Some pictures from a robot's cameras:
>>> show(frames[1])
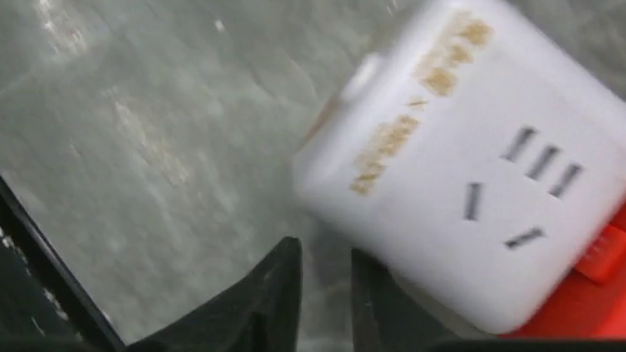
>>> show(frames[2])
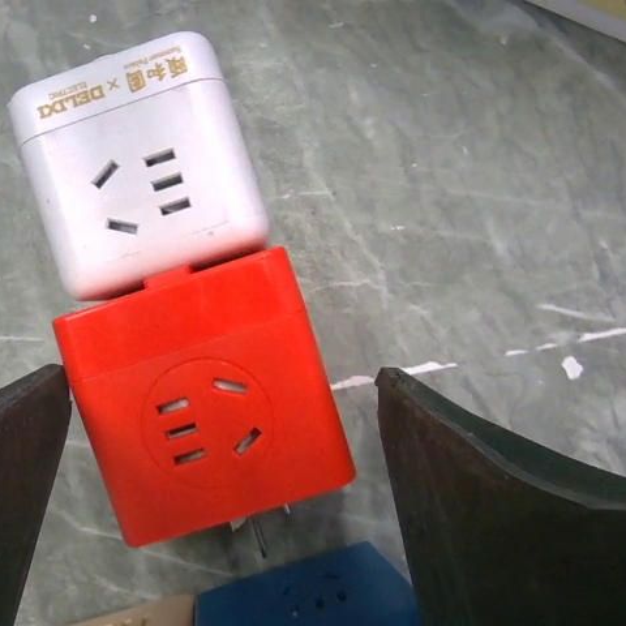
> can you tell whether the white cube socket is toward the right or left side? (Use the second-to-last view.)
Right.
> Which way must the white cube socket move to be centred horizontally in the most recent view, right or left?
Right.
